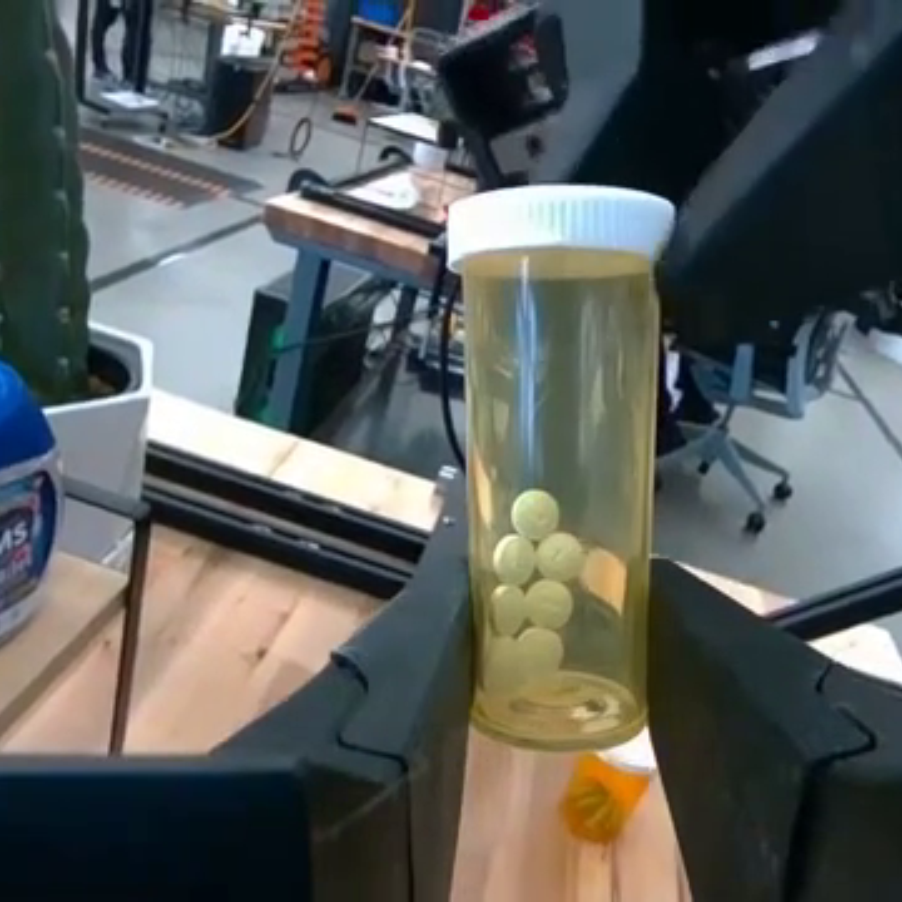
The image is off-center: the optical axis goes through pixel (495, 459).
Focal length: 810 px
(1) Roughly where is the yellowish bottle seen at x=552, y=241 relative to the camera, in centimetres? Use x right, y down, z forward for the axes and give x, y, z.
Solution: (0.7, -2.5, 9.4)
